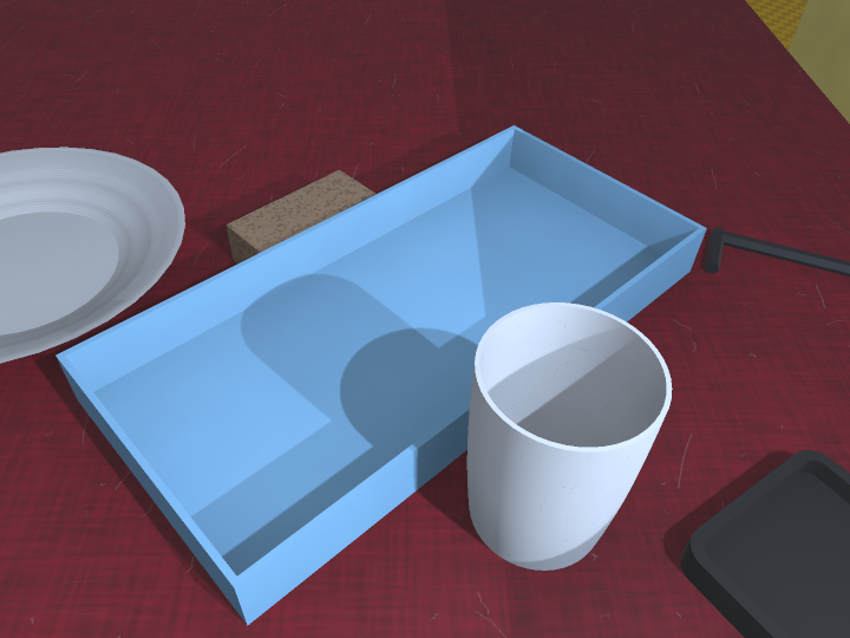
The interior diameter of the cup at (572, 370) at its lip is 5.4 centimeters.
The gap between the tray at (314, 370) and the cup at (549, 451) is 0.7 centimeters.
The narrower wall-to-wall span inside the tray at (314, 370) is 11.8 centimeters.
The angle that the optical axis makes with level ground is 45 deg.
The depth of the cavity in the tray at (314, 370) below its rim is 2.5 centimeters.
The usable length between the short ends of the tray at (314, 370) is 25.7 centimeters.
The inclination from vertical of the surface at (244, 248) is 1 deg.
